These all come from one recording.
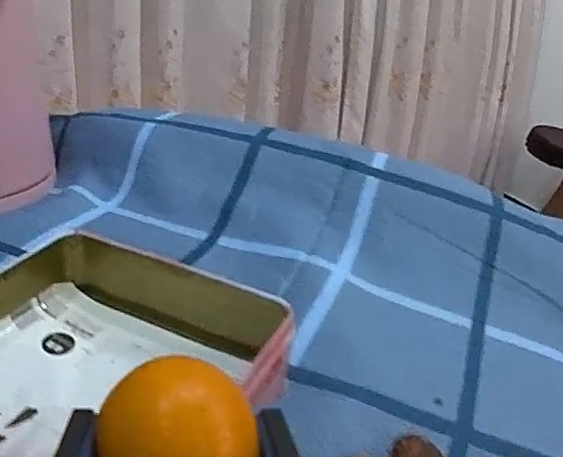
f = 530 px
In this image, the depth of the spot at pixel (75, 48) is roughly 1017 mm.
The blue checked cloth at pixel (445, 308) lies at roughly 345 mm from the camera.
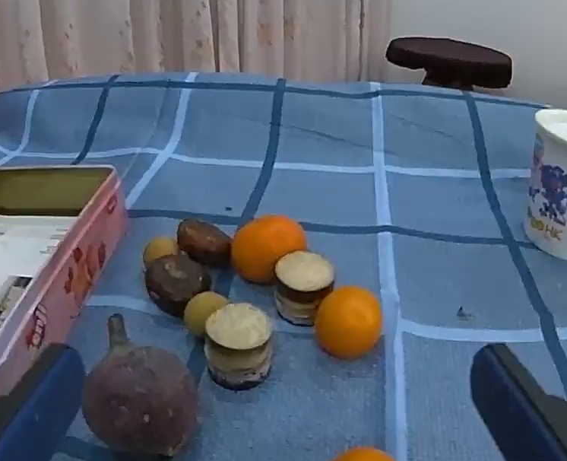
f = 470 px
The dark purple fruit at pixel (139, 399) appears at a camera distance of 165 mm.
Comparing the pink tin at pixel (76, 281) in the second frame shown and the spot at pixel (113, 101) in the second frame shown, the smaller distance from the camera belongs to the pink tin at pixel (76, 281) in the second frame shown.
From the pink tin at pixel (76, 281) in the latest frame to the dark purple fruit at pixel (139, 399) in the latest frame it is 121 mm.
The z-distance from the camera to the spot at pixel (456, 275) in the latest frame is 296 mm.
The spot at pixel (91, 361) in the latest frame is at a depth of 231 mm.
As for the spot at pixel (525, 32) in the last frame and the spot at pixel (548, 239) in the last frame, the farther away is the spot at pixel (525, 32) in the last frame.
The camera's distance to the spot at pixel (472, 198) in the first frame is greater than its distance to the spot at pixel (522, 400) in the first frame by 120 mm.
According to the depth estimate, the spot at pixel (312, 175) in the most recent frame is 419 mm from the camera.
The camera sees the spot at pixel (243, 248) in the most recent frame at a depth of 281 mm.
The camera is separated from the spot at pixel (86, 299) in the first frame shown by 302 mm.
